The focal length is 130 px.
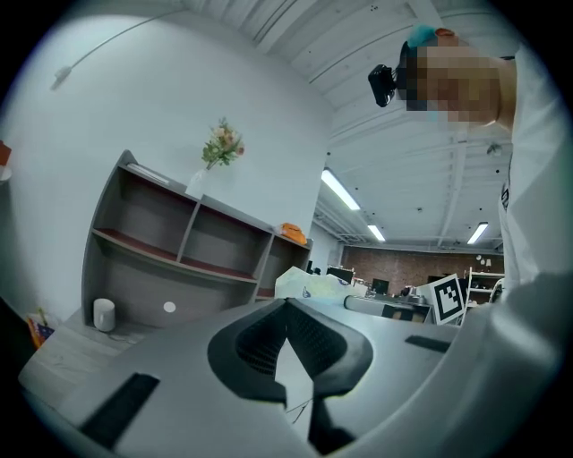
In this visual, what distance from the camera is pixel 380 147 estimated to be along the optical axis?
1532mm

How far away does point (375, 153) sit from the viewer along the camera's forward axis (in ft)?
5.447

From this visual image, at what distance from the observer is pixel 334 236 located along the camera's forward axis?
449.9 cm

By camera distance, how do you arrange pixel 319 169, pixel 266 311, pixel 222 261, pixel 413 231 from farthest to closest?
1. pixel 413 231
2. pixel 319 169
3. pixel 222 261
4. pixel 266 311

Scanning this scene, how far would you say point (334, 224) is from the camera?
158.25 inches

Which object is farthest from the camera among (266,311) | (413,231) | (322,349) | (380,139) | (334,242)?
(334,242)

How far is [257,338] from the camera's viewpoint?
0.068 meters

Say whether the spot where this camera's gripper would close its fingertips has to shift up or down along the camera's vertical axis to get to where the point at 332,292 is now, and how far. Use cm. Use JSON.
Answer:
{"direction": "down", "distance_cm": 4.9}

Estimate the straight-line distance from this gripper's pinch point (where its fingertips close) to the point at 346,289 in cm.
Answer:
14.4

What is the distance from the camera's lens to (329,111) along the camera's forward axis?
1.192 metres

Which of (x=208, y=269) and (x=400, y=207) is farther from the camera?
(x=400, y=207)

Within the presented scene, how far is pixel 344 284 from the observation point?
21.3cm

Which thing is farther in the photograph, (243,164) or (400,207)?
(400,207)

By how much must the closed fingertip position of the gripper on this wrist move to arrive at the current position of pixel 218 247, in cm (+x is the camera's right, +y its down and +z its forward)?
(-30.7, 2.4, 44.1)

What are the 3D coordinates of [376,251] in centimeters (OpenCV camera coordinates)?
(316.6, 78.9, 426.5)

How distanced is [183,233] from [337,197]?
3021 millimetres

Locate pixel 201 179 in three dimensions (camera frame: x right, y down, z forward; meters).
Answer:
(-0.317, -0.187, 0.435)

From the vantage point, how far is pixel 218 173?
55.1cm

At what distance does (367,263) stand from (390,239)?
1199 mm

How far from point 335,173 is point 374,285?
327.7cm

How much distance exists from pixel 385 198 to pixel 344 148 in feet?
4.957

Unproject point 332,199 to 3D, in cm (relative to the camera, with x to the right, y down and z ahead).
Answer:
(107.9, -71.3, 308.9)

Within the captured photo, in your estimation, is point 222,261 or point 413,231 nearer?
point 222,261

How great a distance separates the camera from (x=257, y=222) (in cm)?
66.4

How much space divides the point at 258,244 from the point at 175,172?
1.598 ft

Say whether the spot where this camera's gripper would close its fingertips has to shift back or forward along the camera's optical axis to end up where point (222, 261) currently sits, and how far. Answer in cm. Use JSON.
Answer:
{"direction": "forward", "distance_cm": 44.8}

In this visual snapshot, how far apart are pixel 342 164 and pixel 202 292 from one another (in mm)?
2520
